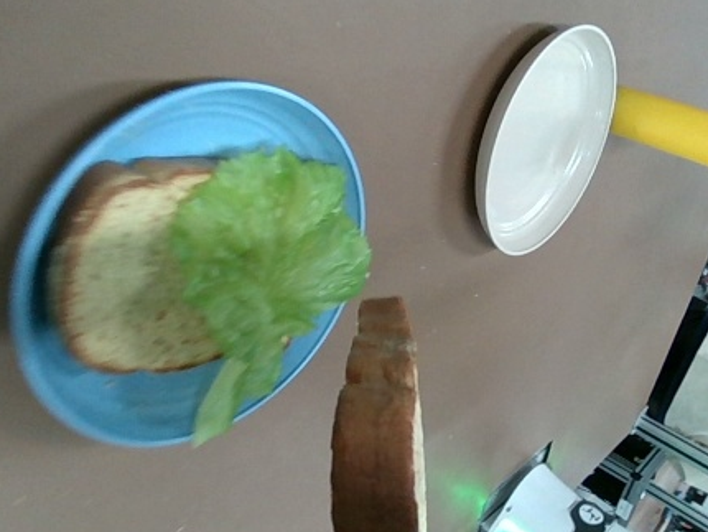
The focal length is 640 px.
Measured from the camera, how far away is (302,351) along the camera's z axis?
0.423 m

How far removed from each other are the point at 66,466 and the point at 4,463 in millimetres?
35

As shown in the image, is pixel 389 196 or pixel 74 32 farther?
pixel 389 196

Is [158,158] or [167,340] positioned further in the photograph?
[167,340]

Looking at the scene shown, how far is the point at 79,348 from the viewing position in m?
0.310

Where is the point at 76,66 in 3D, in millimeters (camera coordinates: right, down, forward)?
(-114, -82, 286)

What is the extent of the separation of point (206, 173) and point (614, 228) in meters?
0.671

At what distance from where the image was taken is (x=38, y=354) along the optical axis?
0.300 metres

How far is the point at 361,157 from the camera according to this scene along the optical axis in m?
0.428

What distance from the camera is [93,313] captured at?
0.307 meters

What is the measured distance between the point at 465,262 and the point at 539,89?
0.161m

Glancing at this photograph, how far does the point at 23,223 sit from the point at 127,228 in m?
0.041

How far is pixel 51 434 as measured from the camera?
13.43 inches

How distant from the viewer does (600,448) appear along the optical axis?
1.349 meters

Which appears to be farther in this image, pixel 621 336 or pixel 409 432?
pixel 621 336

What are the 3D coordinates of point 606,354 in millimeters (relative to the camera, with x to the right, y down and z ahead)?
(444, 156, 1074)

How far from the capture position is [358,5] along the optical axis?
379mm

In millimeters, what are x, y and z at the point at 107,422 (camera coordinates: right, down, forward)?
(-127, 82, 340)

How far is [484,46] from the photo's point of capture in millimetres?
479

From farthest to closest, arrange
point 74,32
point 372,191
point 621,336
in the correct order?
point 621,336
point 372,191
point 74,32

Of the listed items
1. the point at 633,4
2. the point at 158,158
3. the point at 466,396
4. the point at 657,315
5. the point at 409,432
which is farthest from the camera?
the point at 657,315

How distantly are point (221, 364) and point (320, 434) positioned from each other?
169mm

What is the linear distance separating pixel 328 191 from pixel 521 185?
0.878 ft
